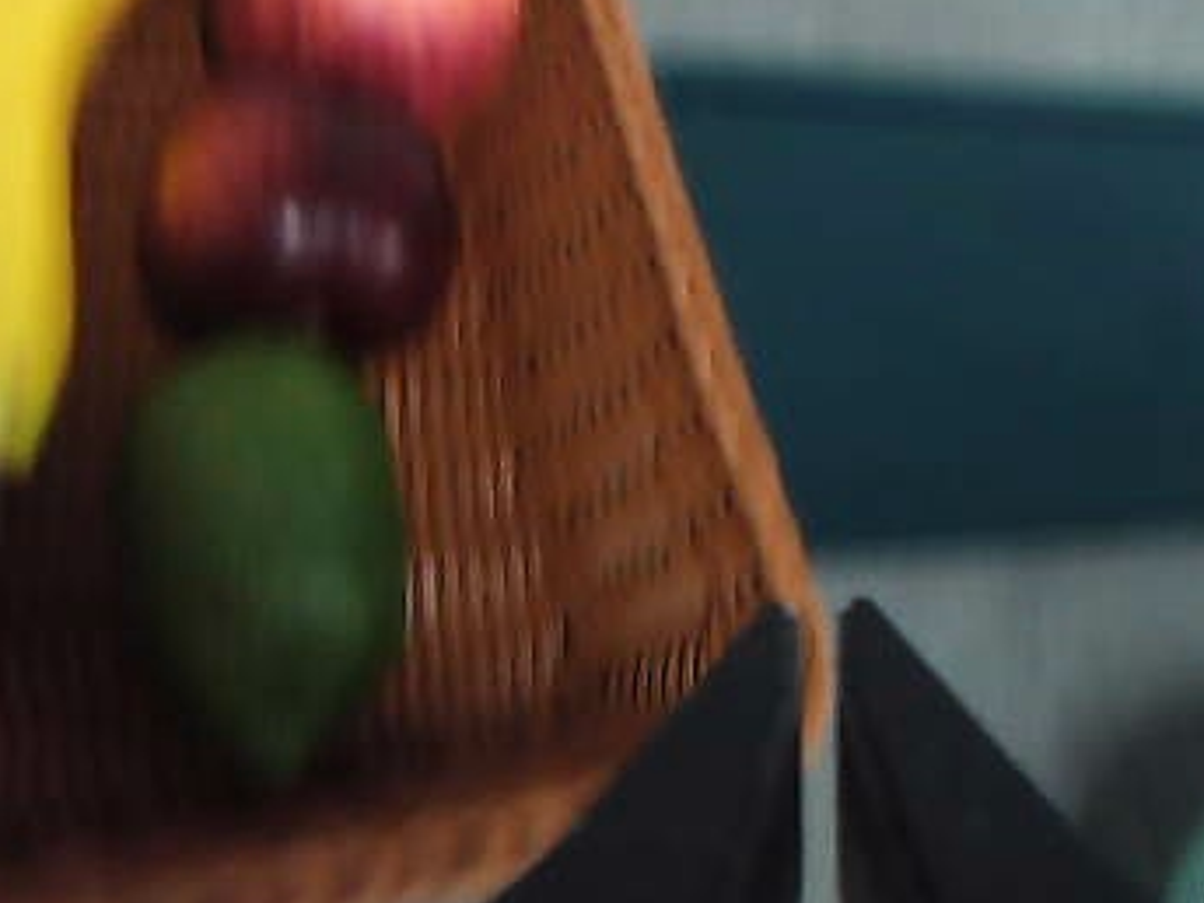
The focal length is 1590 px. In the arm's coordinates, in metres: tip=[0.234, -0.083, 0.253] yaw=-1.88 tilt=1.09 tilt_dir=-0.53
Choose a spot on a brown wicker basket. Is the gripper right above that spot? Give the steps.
Brown wicker basket: at (614, 271)
Spot straight below the gripper: below the image
Error right in the image ≈ 0.020 m
Error up in the image ≈ 0.178 m
Image right, in the arm's axes = (cos(yaw), sin(yaw)) = (cos(-1.88), sin(-1.88)) = (-0.304, -0.953)
Image up, in the arm's axes = (-sin(yaw), cos(yaw)) = (0.953, -0.304)
Move = error right × image right + error up × image up = 0.020 × (-0.304, -0.953) + 0.178 × (0.953, -0.304) = (0.164, -0.073) m
Goal = tip + move = (0.234, -0.083) + (0.164, -0.073) = (0.398, -0.156) m
Length of the move = √(0.164² + (-0.073)²) = 0.180 m
Lined up (within 0.02 m)? 0.180 ≥ 0.02, so no
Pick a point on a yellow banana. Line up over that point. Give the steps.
Yellow banana: at (1, 96)
Spot straight below the gripper: below the image
Error right in the image ≈ -0.111 m
Error up in the image ≈ 0.177 m
Image right, in the arm's axes = (cos(yaw), sin(yaw)) = (cos(-1.88), sin(-1.88)) = (-0.304, -0.953)
Image up, in the arm's axes = (-sin(yaw), cos(yaw)) = (0.953, -0.304)
Move = error right × image right + error up × image up = -0.111 × (-0.304, -0.953) + 0.177 × (0.953, -0.304) = (0.202, 0.052) m
Goal = tip + move = (0.234, -0.083) + (0.202, 0.052) = (0.436, -0.031) m
Length of the move = √(0.202² + 0.052²) = 0.209 m
Lined up before moving (within 0.02 m)? 0.209 ≥ 0.02, so no
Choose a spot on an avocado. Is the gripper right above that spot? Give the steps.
Avocado: at (264, 540)
Spot straight below the gripper: below the image
Error right in the image ≈ -0.041 m
Error up in the image ≈ 0.090 m
Image right, in the arm's axes = (cos(yaw), sin(yaw)) = (cos(-1.88), sin(-1.88)) = (-0.304, -0.953)
Image up, in the arm's axes = (-sin(yaw), cos(yaw)) = (0.953, -0.304)
Move = error right × image right + error up × image up = -0.041 × (-0.304, -0.953) + 0.090 × (0.953, -0.304) = (0.098, 0.012) m
Goal = tip + move = (0.234, -0.083) + (0.098, 0.012) = (0.332, -0.071) m
Length of the move = √(0.098² + 0.012²) = 0.099 m
Lined up (within 0.02 m)? 0.099 ≥ 0.02, so no
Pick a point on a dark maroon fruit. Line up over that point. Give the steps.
Dark maroon fruit: at (299, 215)
Spot straight below the gripper: below the image
Error right in the image ≈ -0.050 m
Error up in the image ≈ 0.160 m
Image right, in the arm's axes = (cos(yaw), sin(yaw)) = (cos(-1.88), sin(-1.88)) = (-0.304, -0.953)
Image up, in the arm's axes = (-sin(yaw), cos(yaw)) = (0.953, -0.304)
Move = error right × image right + error up × image up = -0.050 × (-0.304, -0.953) + 0.160 × (0.953, -0.304) = (0.168, -0.001) m
Goal = tip + move = (0.234, -0.083) + (0.168, -0.001) = (0.402, -0.084) m
Length of the move = √(0.168² + (-0.001)²) = 0.168 m
Lined up before moving (within 0.02 m)? 0.168 ≥ 0.02, so no
